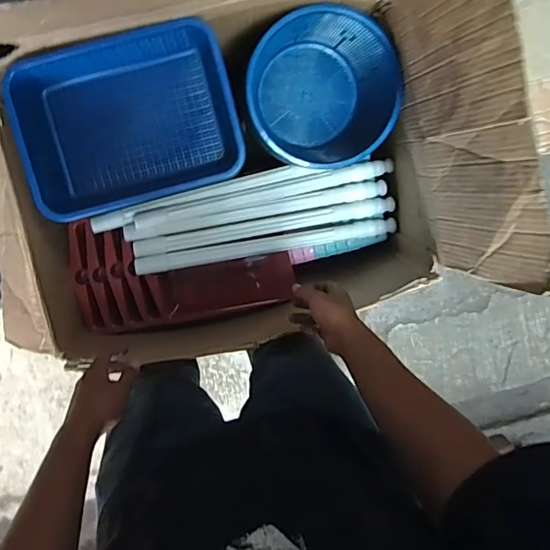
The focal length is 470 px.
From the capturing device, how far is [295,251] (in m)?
0.968

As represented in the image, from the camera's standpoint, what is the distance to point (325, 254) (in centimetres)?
97.9

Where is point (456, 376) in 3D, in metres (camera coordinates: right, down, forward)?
(0.504, 0.270, 1.427)

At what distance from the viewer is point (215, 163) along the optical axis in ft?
2.701

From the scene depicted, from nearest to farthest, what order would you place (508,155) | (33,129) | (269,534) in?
(269,534) → (508,155) → (33,129)

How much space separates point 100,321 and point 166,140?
0.361 m

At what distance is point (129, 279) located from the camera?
882mm

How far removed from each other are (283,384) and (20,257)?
0.476 metres

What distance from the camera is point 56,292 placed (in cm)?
80.1

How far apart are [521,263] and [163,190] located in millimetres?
549

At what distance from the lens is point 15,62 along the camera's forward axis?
2.182 feet

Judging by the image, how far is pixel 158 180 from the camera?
822mm

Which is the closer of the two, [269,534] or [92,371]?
[269,534]

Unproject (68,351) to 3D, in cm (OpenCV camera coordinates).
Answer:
(-35.3, 12.4, 79.2)

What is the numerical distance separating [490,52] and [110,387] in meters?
0.620

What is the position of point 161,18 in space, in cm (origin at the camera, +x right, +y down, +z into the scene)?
(-17.3, -39.1, 65.7)

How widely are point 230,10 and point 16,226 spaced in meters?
0.487

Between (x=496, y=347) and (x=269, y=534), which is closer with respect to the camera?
(x=269, y=534)

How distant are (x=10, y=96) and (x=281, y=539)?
0.696m

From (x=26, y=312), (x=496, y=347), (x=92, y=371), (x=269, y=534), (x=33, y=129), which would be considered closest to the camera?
(x=269, y=534)

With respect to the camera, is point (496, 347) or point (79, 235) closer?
point (79, 235)

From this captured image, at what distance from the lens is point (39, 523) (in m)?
0.445

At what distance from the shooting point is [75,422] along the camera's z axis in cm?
56.3
